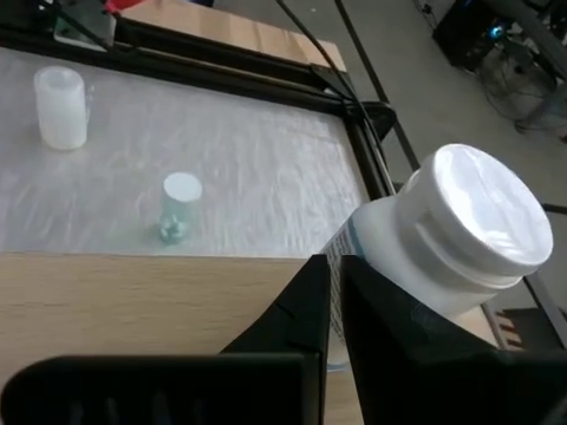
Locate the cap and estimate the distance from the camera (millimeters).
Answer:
[488, 213], 93 millimeters

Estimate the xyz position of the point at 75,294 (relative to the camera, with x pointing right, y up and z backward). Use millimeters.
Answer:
(-67, -27, -128)

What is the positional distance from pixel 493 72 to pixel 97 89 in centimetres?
346.7

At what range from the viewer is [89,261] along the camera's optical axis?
0.443 ft

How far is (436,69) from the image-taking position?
2.861 m

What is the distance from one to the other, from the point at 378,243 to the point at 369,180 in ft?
1.140

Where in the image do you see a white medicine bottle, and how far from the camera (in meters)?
[463, 236], 0.087 meters

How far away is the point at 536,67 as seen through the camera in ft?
9.546

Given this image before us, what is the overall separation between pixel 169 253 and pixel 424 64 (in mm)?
3020

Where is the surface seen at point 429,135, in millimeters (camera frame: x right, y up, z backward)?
(876, 463, -2241)

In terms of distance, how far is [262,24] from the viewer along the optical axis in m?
0.585

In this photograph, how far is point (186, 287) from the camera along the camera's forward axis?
0.142 meters

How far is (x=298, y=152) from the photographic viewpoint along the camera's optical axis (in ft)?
1.408

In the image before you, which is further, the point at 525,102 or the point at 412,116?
the point at 525,102

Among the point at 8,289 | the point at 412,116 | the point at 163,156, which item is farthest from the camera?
the point at 412,116

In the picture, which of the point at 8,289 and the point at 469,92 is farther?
the point at 469,92

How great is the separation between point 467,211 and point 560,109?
3.398 metres

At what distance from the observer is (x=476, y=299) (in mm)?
98

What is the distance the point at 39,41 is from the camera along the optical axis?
37.4 cm
